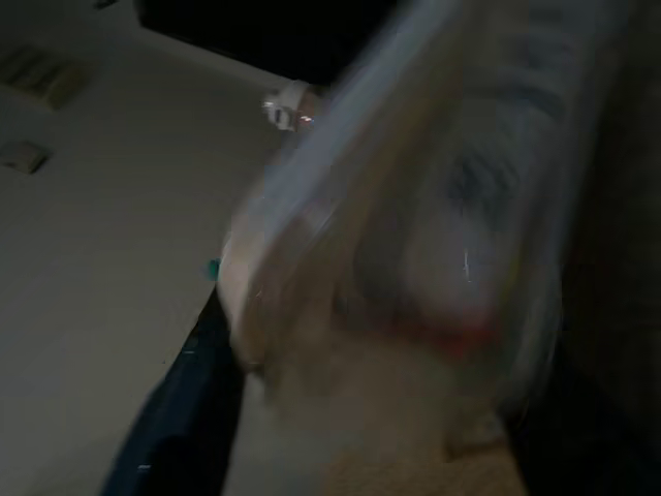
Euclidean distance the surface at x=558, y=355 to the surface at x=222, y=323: 57 mm
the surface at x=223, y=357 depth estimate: 71 mm
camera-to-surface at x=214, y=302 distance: 76 mm
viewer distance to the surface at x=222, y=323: 72 mm
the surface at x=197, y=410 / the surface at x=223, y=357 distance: 9 mm
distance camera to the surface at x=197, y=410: 68 mm
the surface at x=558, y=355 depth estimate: 70 mm
